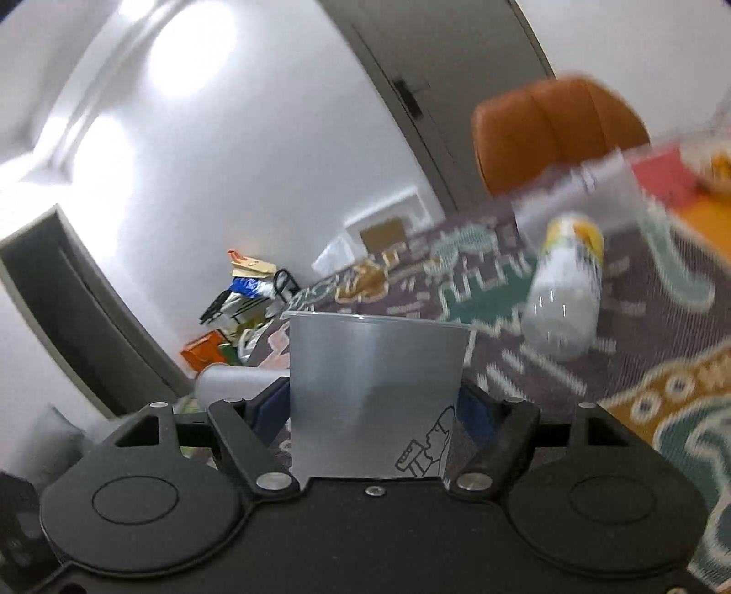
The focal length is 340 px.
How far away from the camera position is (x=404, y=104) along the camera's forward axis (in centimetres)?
150.8

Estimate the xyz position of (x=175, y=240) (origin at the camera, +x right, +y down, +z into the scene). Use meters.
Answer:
(-1.384, -0.430, 2.056)

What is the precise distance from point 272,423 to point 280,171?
6.223ft

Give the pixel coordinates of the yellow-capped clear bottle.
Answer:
(564, 297)

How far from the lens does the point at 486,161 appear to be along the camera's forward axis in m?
0.712

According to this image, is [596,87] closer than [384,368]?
No

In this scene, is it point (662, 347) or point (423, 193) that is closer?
point (662, 347)

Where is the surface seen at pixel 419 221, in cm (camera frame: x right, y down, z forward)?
(24.0, -43.8, 180.4)

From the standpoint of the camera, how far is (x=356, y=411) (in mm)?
118

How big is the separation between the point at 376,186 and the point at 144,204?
1.636 metres

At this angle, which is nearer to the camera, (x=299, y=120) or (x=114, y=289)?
(x=299, y=120)

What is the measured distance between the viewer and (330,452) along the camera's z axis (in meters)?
0.122

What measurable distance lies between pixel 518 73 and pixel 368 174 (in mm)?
988

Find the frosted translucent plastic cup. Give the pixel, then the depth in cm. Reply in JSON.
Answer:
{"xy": [373, 393], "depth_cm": 11.7}

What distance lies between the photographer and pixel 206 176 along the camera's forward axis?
71.15 inches

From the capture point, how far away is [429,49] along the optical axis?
4.366 ft

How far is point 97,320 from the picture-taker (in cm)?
216.8

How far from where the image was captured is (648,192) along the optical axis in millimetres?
356

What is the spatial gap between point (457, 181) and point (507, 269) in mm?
1462
